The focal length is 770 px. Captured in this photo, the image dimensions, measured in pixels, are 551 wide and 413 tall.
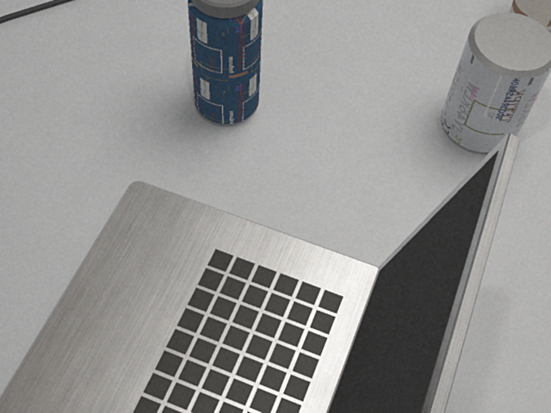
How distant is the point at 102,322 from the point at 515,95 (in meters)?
0.381

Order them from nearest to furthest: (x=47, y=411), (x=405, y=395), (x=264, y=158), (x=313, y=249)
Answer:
(x=405, y=395) → (x=47, y=411) → (x=313, y=249) → (x=264, y=158)

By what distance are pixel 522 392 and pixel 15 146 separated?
0.477 metres

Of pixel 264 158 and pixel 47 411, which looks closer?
pixel 47 411

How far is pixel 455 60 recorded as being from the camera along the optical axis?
767 mm

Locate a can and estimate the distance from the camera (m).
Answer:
(497, 80), 0.623 m

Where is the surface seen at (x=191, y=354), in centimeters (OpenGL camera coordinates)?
(-6.3, -11.2, -57.6)

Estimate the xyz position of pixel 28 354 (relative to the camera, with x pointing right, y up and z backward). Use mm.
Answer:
(-184, -110, -572)

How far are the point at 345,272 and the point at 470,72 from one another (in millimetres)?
198

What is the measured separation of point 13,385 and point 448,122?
1.416 ft

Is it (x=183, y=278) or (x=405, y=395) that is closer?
(x=405, y=395)

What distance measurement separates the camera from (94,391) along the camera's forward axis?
0.558 m

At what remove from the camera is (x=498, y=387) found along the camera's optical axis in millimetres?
586

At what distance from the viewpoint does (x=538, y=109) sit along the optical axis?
738 mm

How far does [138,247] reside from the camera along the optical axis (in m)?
0.624

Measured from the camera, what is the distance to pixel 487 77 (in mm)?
626

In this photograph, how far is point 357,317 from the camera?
0.599 metres

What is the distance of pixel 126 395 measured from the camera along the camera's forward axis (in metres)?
0.558
